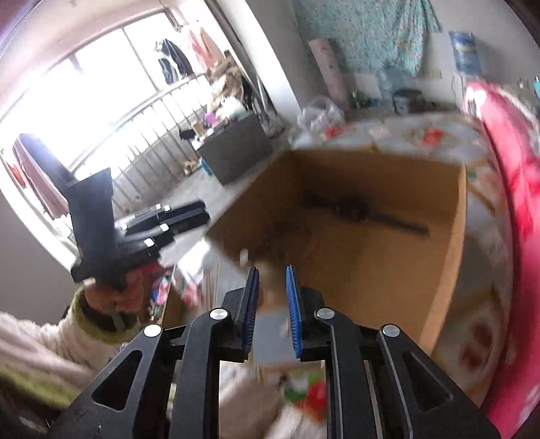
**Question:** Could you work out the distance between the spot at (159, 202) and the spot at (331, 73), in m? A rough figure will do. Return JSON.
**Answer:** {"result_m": 2.32}

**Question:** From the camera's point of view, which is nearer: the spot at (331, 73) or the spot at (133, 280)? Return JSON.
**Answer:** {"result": "spot at (133, 280)"}

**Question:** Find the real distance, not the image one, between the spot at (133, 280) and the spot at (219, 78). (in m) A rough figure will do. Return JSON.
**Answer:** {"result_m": 2.27}

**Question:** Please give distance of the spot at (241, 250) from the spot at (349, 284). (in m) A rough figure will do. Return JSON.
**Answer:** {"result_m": 0.18}

